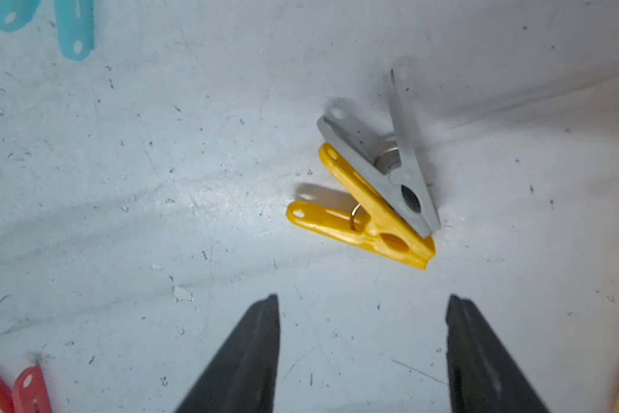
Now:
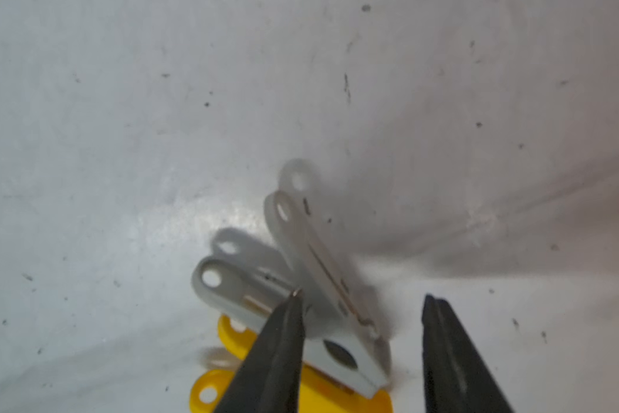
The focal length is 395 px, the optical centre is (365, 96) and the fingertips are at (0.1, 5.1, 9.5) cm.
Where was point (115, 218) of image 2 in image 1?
[252, 68]
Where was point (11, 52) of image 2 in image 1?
out of view
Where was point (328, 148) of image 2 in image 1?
[415, 33]
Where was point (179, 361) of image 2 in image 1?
[275, 191]
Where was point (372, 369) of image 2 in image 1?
[430, 215]
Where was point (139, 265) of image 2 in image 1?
[262, 108]
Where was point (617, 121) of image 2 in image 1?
out of view
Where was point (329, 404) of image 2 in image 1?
[396, 225]
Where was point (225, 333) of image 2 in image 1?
[325, 159]
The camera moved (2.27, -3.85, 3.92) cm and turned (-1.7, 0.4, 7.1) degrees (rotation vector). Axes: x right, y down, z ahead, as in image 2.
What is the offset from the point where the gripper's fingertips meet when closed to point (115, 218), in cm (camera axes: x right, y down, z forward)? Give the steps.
Same point in image 1: (252, 68)
Lens distortion: small
With the camera's turn undone = (252, 68) rotated by (1.7, -0.4, -7.1) degrees = (245, 71)
Parallax in y = 71 − 218 = -147 px
Pixels from centre = 71 − 96 = -25 px
Depth = (focal length × move down − pixels from centre × move ahead) / parallax = (395 × (-3.85) − (-25) × 3.92) / (-147) = (-1520.75 − (-98)) / (-147) = -1422.75 / (-147) = 9.7 cm
Right of the camera ≈ -6.1 cm
Down from the camera ≈ 2.8 cm
From the fingertips = (right, down, depth) − fingertips = (-6.1, 2.8, 9.7) − (0.1, 5.1, 9.5) = (-6.2, -2.3, 0.2) cm
Would closing now pinch that exact spot? no
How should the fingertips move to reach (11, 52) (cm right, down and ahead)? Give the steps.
Same point in image 1: out of view, so can't triangulate
Depth ≈ 9.3 cm
Right of the camera = (x − centre x) × depth / focal length = (11 − 365) × 9.3 / 395 = -8.3 cm
Down from the camera = (y − centre y) × depth / focal length = (52 − 96) × 9.3 / 395 = -1.0 cm
From the fingertips = (right, down, depth) − fingertips = (-8.3, -1.0, 9.3) − (0.1, 5.1, 9.5) = (-8.4, -6.1, -0.2) cm
Would closing now pinch that exact spot? no
